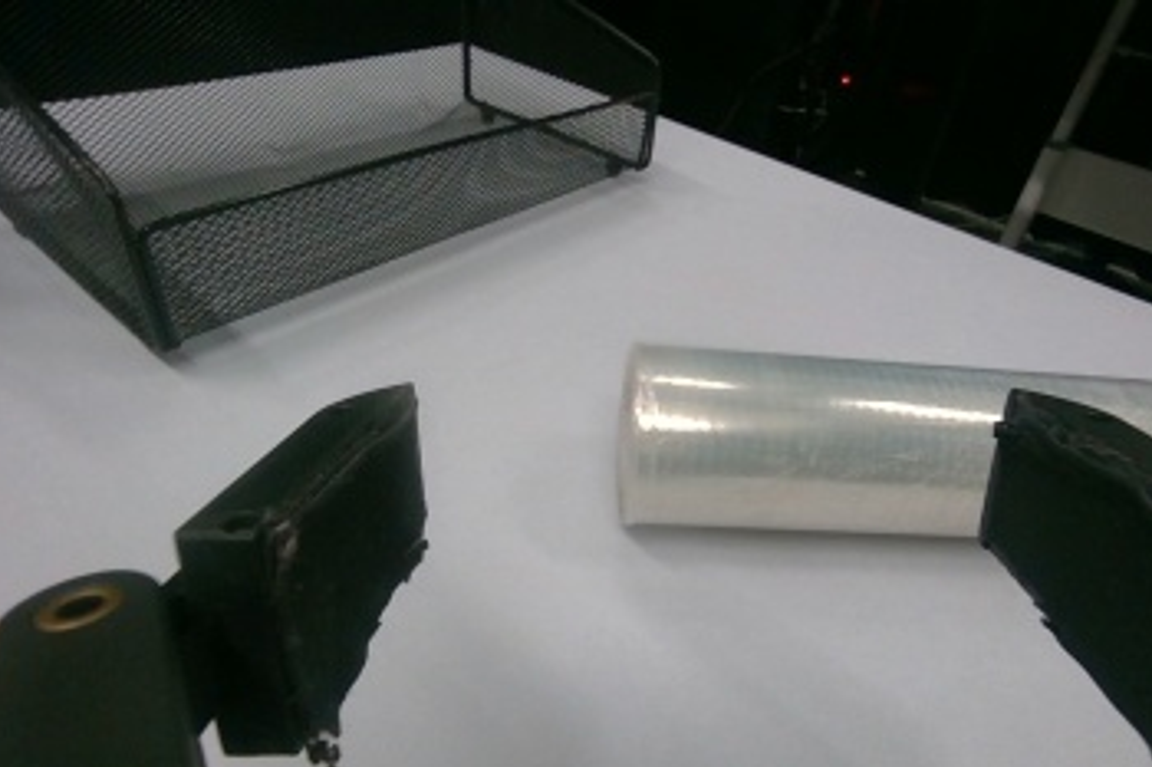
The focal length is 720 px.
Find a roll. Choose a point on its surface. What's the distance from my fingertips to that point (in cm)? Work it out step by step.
Where the fingertips would meet: at (687, 436), depth ≈ 11.2 cm
Roll: at (824, 436), depth ≈ 21.7 cm
Forward = object depth − fingertip depth = 21.7 − 11.2 = 10.5 cm
Right of the fingertips ≈ 5.0 cm
Down from the fingertips ≈ 0.6 cm
Total distance = √(forward² + right² + down²) = √(10.5² + 5.0² + 0.6²) = 11.6 cm
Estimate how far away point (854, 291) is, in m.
0.393
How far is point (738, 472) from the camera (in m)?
0.219
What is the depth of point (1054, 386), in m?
0.236
